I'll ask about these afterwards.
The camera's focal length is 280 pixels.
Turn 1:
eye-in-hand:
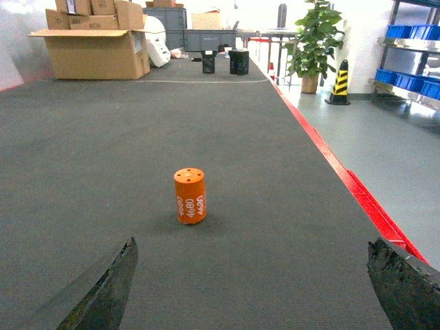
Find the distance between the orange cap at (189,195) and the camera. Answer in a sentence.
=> The orange cap at (189,195) has a depth from the camera of 39.8 cm.
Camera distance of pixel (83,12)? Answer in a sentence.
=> Seen from the camera, pixel (83,12) lies at a depth of 138.4 cm.
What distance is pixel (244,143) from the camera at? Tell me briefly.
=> The scene depth at pixel (244,143) is 72.5 cm.
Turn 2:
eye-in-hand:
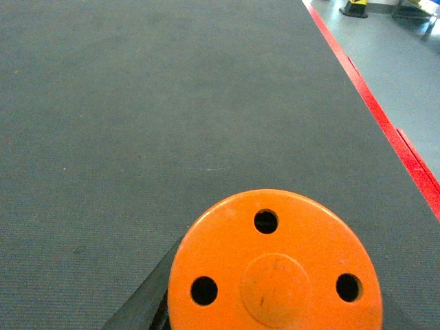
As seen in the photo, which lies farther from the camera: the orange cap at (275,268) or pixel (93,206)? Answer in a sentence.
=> Between the orange cap at (275,268) and pixel (93,206), the greater distance from the camera belongs to pixel (93,206).
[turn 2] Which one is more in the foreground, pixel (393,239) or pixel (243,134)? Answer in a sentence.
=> Measured from the camera, the closer of pixel (393,239) and pixel (243,134) is pixel (393,239).
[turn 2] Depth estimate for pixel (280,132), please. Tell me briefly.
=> Pixel (280,132) has a depth from the camera of 40.6 cm.
